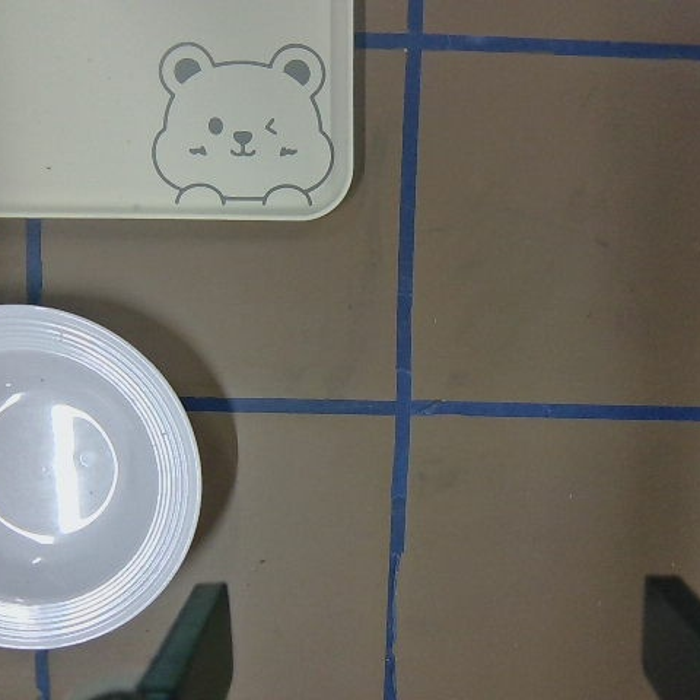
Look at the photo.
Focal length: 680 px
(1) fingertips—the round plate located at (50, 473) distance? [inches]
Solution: Close to 14.8 in.
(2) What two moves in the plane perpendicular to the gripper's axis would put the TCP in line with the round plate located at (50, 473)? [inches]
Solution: Move 9.3 in to the left and 2.3 in down.
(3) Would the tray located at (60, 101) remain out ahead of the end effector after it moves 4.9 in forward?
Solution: Yes
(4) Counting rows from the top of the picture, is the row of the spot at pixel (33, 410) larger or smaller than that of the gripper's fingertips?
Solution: The row number is smaller for the spot at pixel (33, 410).
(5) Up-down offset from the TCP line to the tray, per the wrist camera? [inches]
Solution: 7.3 in up relative to the gripper axis.
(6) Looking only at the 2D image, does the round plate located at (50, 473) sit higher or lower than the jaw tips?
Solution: The round plate located at (50, 473) is higher in the 2D image.
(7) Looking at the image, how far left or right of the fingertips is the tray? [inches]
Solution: Probably 8.6 in to the left.
